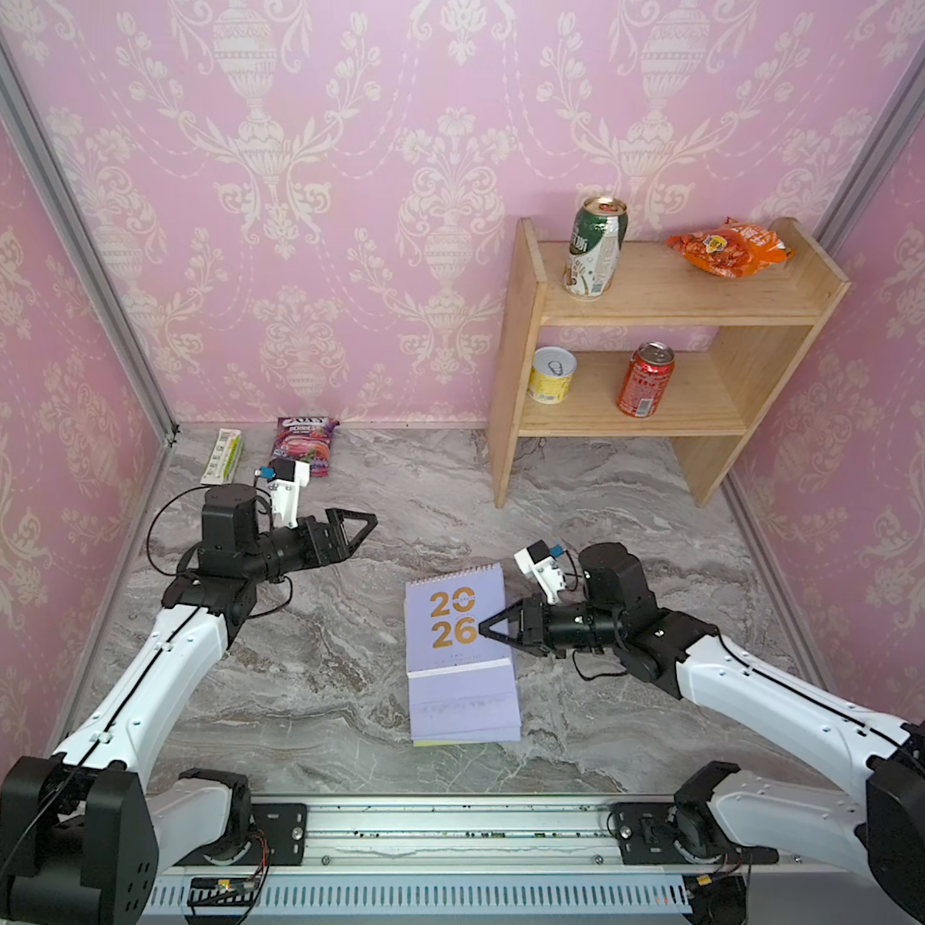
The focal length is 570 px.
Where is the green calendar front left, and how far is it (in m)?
(416, 743), 0.828 m
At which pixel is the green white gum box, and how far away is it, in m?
(220, 468), 1.104 m
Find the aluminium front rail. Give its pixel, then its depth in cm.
(465, 859), 74.1 cm
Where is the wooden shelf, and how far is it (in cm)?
(595, 412), 95.6 cm
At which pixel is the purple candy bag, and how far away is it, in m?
(314, 449), 1.147 m
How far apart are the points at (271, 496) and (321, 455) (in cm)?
42.3
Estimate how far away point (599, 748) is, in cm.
82.6
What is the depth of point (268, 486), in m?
0.741
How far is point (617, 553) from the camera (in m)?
0.662
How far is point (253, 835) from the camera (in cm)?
74.6
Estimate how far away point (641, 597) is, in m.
0.647
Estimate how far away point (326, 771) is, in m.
0.809
